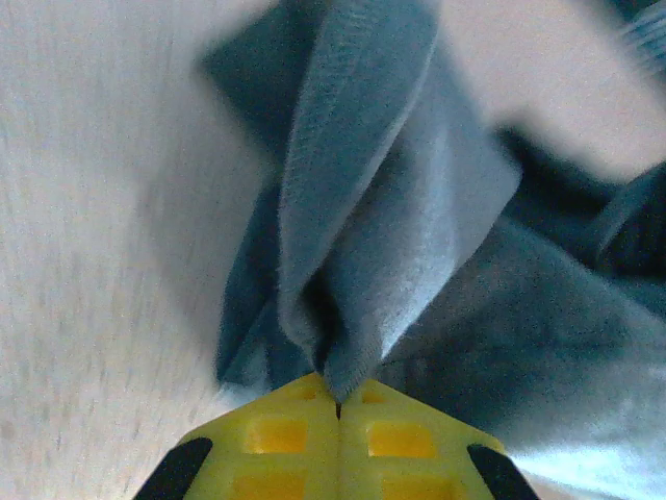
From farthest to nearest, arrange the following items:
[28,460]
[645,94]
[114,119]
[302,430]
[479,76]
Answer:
[645,94] > [479,76] > [114,119] > [28,460] > [302,430]

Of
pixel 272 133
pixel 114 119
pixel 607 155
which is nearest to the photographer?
pixel 114 119

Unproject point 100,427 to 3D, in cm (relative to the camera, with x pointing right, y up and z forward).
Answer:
(-11.2, -8.6, 19.4)

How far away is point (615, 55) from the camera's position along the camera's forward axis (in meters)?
0.54

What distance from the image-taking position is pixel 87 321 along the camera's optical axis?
194 millimetres

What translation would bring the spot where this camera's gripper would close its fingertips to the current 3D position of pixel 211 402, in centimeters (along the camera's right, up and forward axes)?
(-6.8, -5.0, 13.0)

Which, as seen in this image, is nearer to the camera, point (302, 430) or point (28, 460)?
point (302, 430)

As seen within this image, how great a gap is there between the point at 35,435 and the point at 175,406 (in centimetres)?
6.0

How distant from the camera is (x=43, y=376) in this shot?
0.600 feet

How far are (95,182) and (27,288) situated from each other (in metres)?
0.06

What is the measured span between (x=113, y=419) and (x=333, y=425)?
0.18m

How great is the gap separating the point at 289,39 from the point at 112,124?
4.81 inches

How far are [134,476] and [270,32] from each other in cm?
26.2

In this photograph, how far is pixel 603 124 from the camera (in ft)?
1.66

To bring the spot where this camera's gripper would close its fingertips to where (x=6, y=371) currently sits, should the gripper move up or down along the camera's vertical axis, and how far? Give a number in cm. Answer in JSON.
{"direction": "down", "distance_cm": 1.9}

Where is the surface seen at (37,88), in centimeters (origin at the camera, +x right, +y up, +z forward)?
(-13.8, 7.6, 18.8)

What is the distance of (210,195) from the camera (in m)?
0.23

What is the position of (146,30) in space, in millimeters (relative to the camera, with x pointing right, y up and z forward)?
(-100, 117, 215)

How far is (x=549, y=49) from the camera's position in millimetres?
445

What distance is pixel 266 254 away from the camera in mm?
239

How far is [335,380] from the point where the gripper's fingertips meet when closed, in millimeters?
11

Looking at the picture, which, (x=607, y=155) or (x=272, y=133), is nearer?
(x=272, y=133)

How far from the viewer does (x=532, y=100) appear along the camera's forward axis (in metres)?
0.42

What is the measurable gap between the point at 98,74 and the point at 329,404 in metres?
0.21

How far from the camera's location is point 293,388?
8.2 cm

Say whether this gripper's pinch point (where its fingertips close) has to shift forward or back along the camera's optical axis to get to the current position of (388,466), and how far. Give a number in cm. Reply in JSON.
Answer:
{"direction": "back", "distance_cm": 3.4}

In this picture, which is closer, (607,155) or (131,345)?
(131,345)
